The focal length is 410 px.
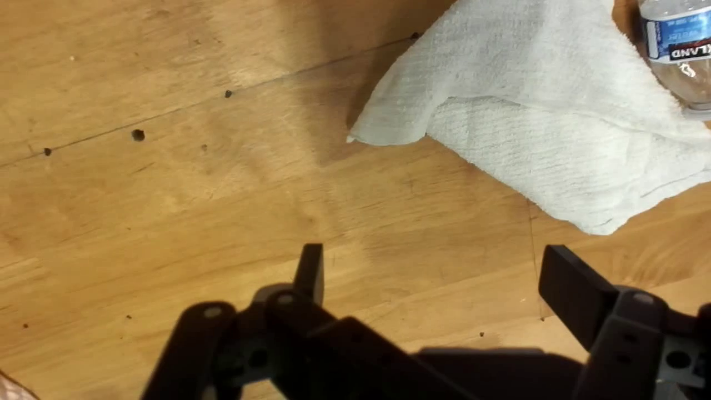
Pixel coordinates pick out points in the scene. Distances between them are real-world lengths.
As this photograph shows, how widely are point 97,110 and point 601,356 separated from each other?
0.346 m

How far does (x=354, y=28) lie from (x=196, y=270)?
249 millimetres

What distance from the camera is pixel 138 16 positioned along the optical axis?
11.05 inches

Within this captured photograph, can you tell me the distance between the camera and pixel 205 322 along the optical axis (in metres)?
0.103

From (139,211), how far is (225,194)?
7.4 centimetres

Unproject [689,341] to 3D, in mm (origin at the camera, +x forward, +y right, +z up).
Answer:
(110, 90, -37)

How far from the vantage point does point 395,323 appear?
1.357 ft

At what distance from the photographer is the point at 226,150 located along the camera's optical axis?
326 mm

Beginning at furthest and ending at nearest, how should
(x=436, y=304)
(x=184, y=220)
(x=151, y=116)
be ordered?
(x=436, y=304) → (x=184, y=220) → (x=151, y=116)

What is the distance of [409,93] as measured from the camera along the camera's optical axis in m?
0.286

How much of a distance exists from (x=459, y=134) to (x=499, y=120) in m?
0.029

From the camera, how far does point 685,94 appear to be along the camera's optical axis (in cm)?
30.5

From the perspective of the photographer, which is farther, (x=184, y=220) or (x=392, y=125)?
(x=184, y=220)

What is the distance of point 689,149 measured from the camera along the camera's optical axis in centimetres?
31.4

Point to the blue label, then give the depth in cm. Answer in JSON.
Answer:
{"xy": [675, 41], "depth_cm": 28.9}

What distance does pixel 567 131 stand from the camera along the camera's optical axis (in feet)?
0.950

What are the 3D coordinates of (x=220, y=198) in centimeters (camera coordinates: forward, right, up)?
(34.4, -11.4, 0.3)

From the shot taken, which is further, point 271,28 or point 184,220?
point 184,220
